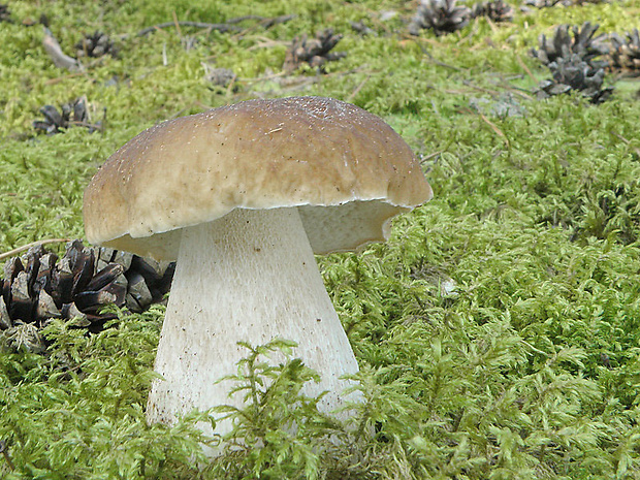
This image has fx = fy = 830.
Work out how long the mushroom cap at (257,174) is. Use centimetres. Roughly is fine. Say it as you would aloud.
Eight centimetres
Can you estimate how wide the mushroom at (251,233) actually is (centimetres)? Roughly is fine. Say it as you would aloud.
Ten centimetres
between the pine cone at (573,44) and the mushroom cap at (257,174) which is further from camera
The pine cone
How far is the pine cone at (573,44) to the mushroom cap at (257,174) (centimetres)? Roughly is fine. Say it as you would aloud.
Thirty-five centimetres
